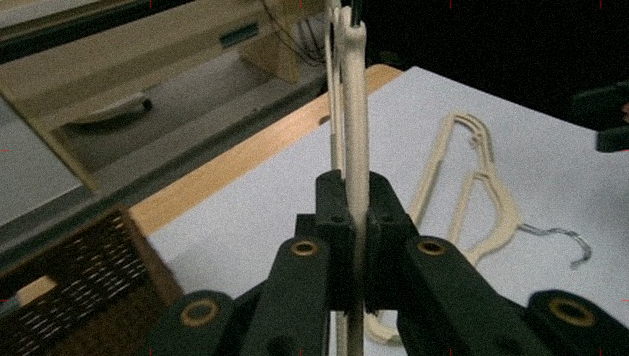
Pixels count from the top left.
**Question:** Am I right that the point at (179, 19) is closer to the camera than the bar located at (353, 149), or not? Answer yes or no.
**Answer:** no

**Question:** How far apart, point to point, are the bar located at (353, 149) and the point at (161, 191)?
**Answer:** 0.526 m

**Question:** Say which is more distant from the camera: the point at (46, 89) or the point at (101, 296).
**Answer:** the point at (46, 89)

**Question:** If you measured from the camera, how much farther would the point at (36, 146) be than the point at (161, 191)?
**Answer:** 0.622 m

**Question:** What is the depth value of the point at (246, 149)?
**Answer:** 0.595 m

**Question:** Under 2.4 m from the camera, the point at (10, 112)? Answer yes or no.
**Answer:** yes

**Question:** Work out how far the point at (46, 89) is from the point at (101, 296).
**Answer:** 1.121 m

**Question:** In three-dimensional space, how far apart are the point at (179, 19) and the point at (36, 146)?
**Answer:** 0.716 m

